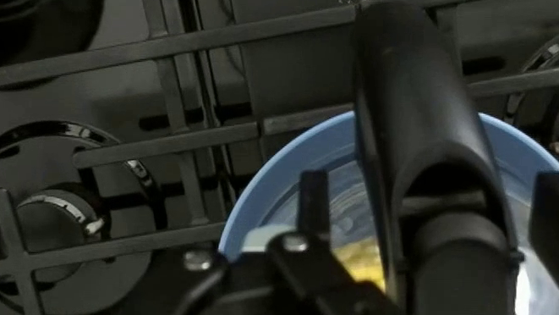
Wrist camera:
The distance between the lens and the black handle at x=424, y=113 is 156 millimetres.
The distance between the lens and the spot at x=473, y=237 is 137 millimetres.
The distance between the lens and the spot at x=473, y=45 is 361 millimetres.
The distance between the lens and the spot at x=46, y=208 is 382 millimetres.
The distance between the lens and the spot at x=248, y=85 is 351 millimetres.
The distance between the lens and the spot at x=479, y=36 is 360 millimetres.
